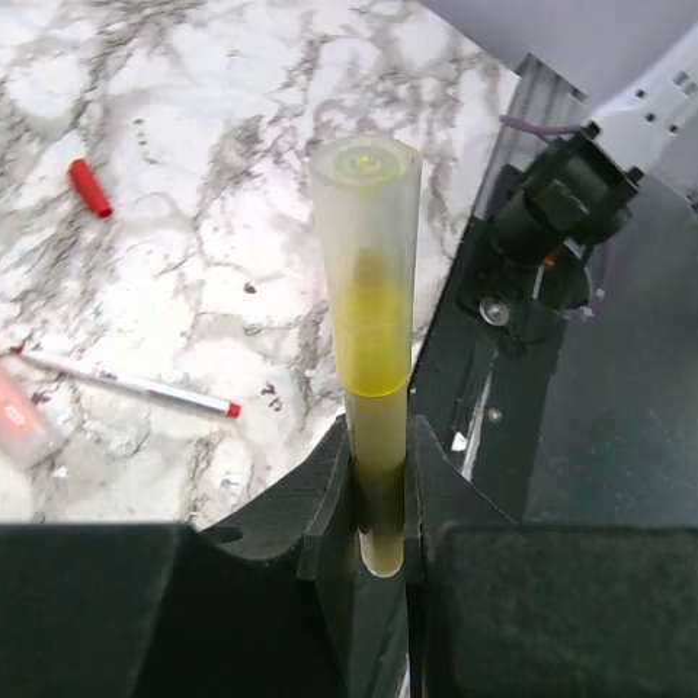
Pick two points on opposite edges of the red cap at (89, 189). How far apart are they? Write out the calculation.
Actual span ~ 4.4 cm
Endpoints: (73, 162), (106, 217)
Apparent span = sqrt((106 - 73)**2 + (217 - 162)**2) = 64 px
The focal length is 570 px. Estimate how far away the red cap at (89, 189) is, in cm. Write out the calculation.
Depth = focal length * actual span / apparent span = 570 * 4.4 / 64 = 39.2 cm
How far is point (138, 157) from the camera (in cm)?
41.9
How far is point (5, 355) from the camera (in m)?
0.331
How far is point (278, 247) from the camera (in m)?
0.445
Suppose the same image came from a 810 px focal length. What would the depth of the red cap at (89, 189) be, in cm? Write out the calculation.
Depth = focal length * actual span / apparent span = 810 * 4.4 / 64 = 55.7 cm
